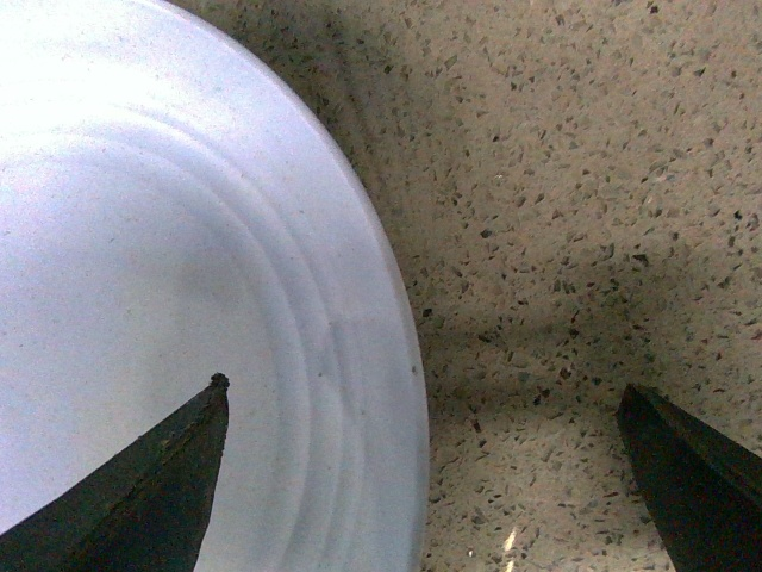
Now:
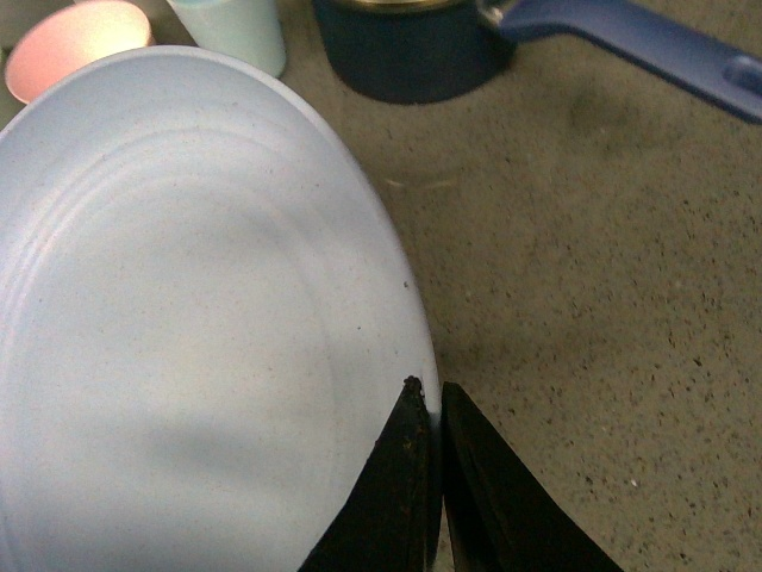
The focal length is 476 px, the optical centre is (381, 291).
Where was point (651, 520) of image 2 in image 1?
out of view
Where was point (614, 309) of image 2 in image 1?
out of view
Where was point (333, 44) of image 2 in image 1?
out of view
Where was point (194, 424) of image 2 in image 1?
out of view
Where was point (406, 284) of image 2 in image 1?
moved
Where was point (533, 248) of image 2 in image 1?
out of view
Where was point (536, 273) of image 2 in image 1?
out of view
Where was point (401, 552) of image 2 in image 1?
on the gripper
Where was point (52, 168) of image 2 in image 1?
out of view
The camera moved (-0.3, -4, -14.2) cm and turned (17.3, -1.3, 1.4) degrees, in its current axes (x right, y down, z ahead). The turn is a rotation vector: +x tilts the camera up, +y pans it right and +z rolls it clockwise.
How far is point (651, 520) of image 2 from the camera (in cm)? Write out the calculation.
Same point in image 1: out of view, so can't triangulate
Depth by eye ≈ 22.4 cm
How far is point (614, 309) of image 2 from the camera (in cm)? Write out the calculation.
Same point in image 1: out of view, so can't triangulate
Depth by eye ≈ 26.8 cm
